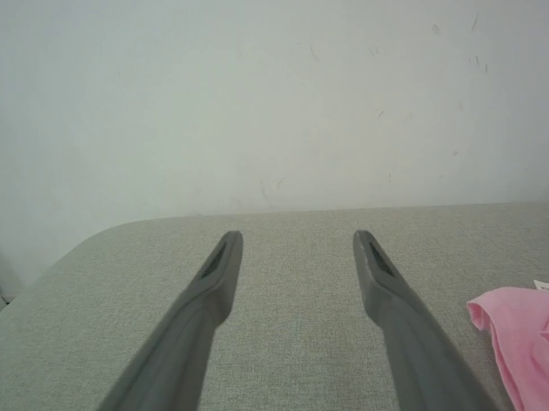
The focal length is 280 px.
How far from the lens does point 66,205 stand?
0.704m

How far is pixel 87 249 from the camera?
449 mm

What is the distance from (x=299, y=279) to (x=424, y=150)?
1.347 ft

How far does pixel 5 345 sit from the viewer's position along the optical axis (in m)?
0.286

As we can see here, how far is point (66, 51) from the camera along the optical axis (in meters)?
0.539

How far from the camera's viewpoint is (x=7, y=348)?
0.280 meters

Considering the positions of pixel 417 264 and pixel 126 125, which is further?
pixel 126 125

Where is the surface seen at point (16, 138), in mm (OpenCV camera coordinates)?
(-540, -140, 632)

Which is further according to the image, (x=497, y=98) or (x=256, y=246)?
(x=497, y=98)

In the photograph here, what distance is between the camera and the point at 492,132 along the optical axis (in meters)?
0.494

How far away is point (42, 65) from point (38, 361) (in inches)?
21.39

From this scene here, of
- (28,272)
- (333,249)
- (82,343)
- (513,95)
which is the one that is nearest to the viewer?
(82,343)

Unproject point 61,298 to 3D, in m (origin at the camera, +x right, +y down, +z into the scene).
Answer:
(-0.244, 0.108, 0.338)

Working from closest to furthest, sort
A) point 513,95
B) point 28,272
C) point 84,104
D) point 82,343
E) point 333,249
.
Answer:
point 82,343
point 333,249
point 513,95
point 84,104
point 28,272

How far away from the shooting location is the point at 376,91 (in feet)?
1.621

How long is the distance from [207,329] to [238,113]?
519 mm

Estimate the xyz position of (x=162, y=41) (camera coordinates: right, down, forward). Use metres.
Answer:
(-0.192, -0.282, 0.510)

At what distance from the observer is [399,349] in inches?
2.50

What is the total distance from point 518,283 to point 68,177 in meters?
0.820

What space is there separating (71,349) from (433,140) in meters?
0.612

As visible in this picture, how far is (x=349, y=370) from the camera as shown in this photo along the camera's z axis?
0.191m

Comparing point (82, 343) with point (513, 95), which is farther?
point (513, 95)

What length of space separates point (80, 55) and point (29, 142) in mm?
236
